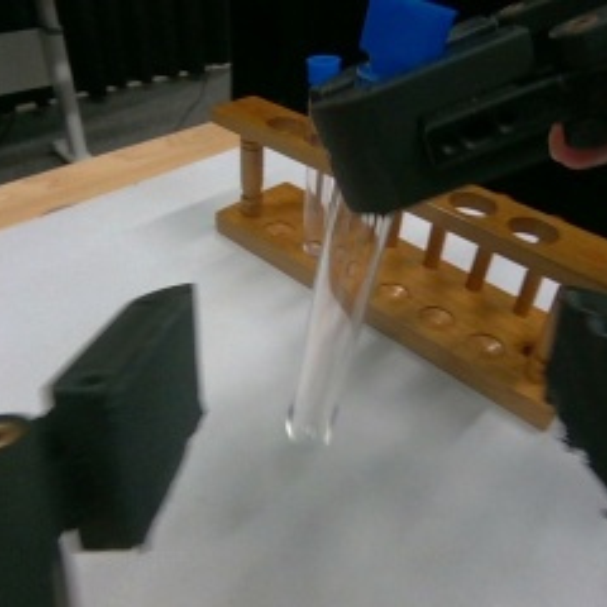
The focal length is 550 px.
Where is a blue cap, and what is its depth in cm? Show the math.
Pixel: (408, 24)
Endpoints: (360, 40), (446, 40)
Apparent size = 446 - 360 = 86 px
True size ~ 1.6 cm
Depth = focal length * true size / apparent size = 550 * 1.6 / 86 = 10.2 cm
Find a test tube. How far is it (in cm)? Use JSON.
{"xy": [355, 233], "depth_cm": 11.7}
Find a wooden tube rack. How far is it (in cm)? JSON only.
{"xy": [474, 324], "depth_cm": 29.7}
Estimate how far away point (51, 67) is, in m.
1.53
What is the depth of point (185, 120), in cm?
206.1
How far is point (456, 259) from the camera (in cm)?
36.0
